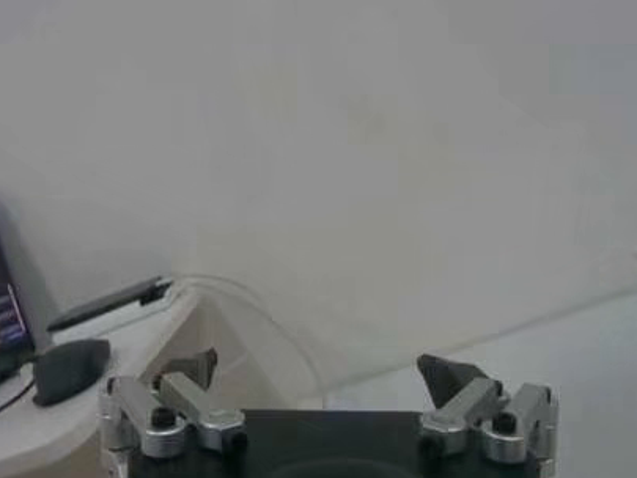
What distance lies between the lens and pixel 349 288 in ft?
2.312

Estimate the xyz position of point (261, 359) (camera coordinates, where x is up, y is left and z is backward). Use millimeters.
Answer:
(-172, 81, -740)

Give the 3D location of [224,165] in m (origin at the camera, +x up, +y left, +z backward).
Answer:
(0.097, 0.126, -0.690)

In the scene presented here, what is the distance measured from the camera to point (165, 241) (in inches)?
28.43

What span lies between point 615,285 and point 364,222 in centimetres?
32.6

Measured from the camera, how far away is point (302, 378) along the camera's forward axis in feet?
2.422

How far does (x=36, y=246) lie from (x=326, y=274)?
0.430 metres

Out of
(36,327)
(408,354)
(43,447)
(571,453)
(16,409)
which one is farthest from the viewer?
(36,327)

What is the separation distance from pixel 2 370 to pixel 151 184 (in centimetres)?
30.7

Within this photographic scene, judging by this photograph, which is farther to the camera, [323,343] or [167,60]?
[323,343]

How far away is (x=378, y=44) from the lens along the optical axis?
63.8 cm

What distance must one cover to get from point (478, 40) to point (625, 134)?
0.208 meters

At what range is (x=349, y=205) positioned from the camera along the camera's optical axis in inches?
26.87

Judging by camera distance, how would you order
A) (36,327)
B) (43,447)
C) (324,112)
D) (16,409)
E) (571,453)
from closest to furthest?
(43,447) → (571,453) → (16,409) → (324,112) → (36,327)

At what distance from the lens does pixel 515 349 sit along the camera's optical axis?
645mm

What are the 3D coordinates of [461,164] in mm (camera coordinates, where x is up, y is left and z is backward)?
(93, -179, -657)

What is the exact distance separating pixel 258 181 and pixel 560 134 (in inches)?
14.93

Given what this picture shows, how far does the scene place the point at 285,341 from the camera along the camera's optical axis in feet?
2.397

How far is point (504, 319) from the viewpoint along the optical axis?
68.9 cm

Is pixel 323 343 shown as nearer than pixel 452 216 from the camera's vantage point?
No

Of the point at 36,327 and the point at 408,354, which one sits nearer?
the point at 408,354

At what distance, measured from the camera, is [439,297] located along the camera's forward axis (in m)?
0.694

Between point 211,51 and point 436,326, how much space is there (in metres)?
0.465
